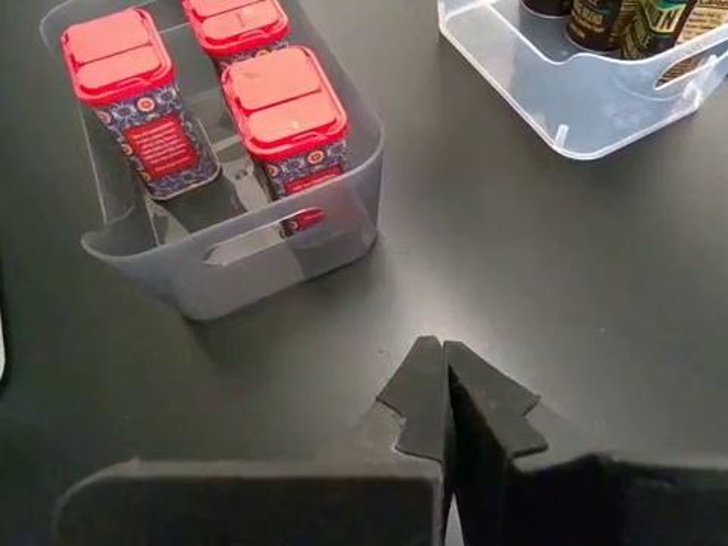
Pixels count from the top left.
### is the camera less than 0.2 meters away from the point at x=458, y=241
nope

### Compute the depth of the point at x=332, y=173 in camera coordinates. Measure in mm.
254 millimeters

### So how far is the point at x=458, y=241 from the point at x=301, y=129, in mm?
120 millimeters

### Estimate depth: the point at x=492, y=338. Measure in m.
0.27 meters

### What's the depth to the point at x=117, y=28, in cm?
28 centimeters

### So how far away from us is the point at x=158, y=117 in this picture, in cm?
28 centimeters

